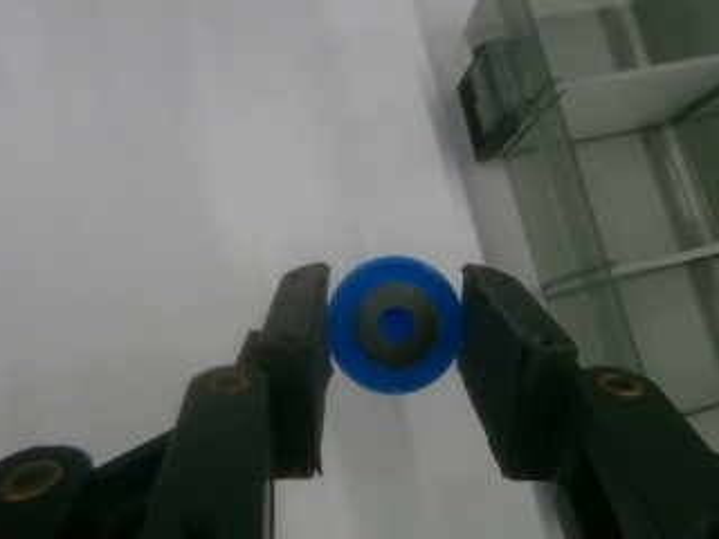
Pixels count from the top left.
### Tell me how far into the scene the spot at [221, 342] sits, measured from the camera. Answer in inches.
5.7 in.

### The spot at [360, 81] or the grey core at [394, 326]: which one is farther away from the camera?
The spot at [360, 81].

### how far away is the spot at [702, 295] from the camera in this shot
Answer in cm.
16.2 cm.

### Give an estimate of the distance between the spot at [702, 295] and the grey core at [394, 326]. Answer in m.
0.131 m.

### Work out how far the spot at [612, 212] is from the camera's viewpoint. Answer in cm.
16.5 cm.

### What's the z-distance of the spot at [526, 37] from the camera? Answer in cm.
12.6 cm.

